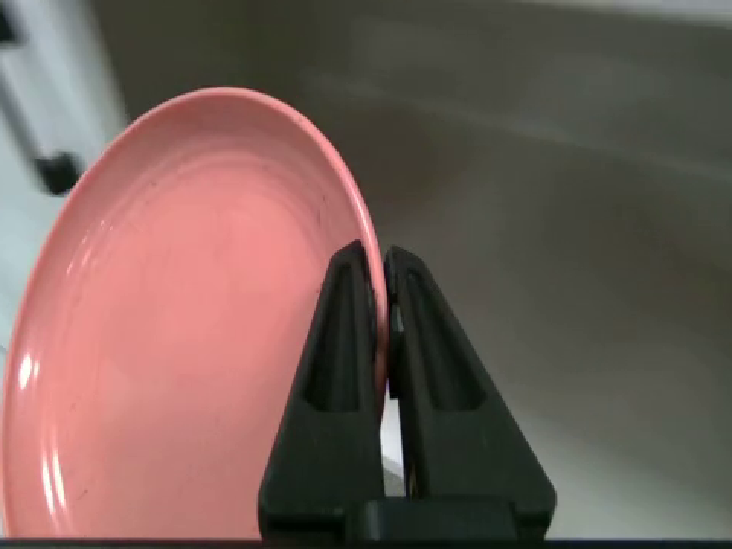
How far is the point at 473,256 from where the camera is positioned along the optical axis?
459 mm

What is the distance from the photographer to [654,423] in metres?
0.35

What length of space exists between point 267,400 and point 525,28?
0.49 meters

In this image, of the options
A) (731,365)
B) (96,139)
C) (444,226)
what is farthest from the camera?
(444,226)

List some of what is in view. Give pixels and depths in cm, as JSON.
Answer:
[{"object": "pink plate", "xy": [194, 305], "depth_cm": 16.4}]

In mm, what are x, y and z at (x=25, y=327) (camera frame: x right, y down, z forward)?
(-133, 21, 184)

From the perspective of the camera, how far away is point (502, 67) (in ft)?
1.75

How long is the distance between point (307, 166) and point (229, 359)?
65mm

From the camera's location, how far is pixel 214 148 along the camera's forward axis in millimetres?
163

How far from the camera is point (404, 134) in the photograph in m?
0.58

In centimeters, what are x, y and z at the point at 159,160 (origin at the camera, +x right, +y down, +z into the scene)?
(-7.4, -4.0, 17.2)

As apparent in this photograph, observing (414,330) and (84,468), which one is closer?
(414,330)

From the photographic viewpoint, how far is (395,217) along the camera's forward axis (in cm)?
49.6

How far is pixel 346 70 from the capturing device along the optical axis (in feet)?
2.04

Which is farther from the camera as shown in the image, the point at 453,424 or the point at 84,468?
the point at 84,468

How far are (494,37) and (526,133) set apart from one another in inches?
4.48

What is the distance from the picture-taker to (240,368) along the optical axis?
15.2 cm

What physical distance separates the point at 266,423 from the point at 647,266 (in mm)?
411
